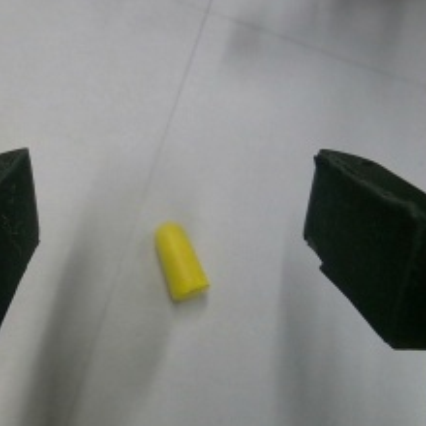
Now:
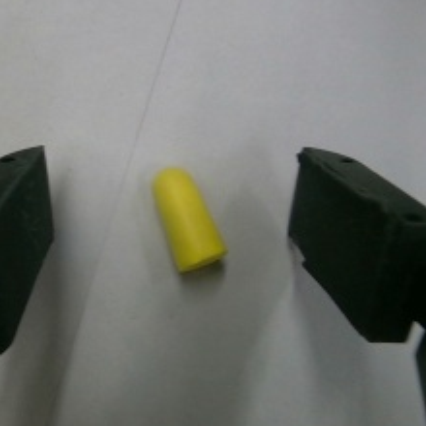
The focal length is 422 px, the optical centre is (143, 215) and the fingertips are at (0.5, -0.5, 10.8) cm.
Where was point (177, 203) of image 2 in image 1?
[173, 248]
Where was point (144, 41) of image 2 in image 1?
[149, 128]
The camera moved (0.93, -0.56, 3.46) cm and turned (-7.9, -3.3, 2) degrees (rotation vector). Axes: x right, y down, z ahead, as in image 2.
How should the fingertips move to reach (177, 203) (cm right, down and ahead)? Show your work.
Match in image 1: (173, 248)
Lens distortion: small, but there's too little parallax to triangulate reliably
Estimated depth ≈ 9.8 cm
Right of the camera = (x - centre x) × depth / focal length = (177 - 143) × 9.8 / 422 = 0.8 cm
Down from the camera = (y - centre y) × depth / focal length = (203 - 215) × 9.8 / 422 = -0.3 cm
Offset = (right, down, depth) - fingertips = (0.8, -0.3, 9.8) - (0.5, -0.5, 10.8) = (0.3, 0.2, -1.0) cm
Between the fingers? yes
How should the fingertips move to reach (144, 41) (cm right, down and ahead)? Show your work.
Match in image 1: (149, 128)
Lens distortion: small
With the camera's turn undone = (149, 128) rotated by (7.9, 3.3, -2) degrees = (170, 64)
Shift in x = 170 - 144 = 26 px
Pixels from centre = 170 - 143 = 27 px
Depth = (focal length × move right - pixels from centre × move ahead) / shift = (422 × 0.93 - 27 × 3.46) / 26 = (392.46 - 93.42) / 26 = 299.04 / 26 = 11.5 cm
Right of the camera = (x - centre x) × depth / focal length = (144 - 143) × 11.5 / 422 = 0.0 cm
Down from the camera = (y - centre y) × depth / focal length = (41 - 215) × 11.5 / 422 = -4.7 cm
Offset = (right, down, depth) - fingertips = (0.0, -4.7, 11.5) - (0.5, -0.5, 10.8) = (-0.5, -4.2, 0.7) cm
Between the fingers? no
